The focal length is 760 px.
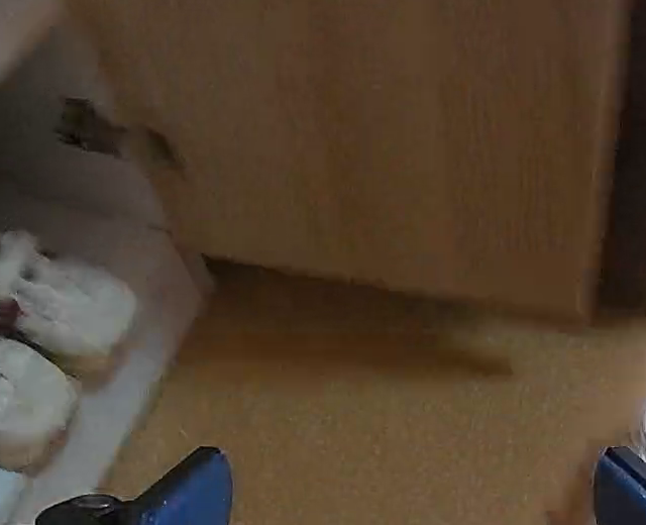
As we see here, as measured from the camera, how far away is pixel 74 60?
1.435 ft

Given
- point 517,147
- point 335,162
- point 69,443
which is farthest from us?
point 69,443

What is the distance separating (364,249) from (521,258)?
0.100 m

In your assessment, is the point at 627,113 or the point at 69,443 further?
the point at 69,443

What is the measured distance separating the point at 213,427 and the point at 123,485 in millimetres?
82

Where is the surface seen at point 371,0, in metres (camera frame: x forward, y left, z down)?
(0.325, -0.020, -0.117)

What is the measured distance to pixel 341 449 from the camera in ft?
1.736

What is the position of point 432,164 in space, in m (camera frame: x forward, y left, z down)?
(0.395, -0.057, -0.052)

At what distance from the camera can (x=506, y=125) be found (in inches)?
13.95

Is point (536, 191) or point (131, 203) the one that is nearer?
point (536, 191)

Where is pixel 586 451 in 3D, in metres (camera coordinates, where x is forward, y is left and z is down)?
(0.489, -0.180, 0.131)

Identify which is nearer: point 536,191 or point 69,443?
point 536,191

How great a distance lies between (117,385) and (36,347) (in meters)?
0.066

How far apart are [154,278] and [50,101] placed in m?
0.148

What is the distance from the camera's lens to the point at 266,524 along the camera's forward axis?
0.502 m

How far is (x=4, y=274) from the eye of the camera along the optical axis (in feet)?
1.588

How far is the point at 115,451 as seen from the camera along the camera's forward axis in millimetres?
535

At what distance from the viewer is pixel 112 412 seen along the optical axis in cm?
52.4

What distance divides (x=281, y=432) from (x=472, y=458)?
0.141 m

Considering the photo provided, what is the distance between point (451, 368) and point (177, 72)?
0.294 m

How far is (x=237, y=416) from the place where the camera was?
0.562 metres

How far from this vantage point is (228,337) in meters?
0.610

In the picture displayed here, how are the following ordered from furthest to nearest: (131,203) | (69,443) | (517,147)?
(131,203), (69,443), (517,147)
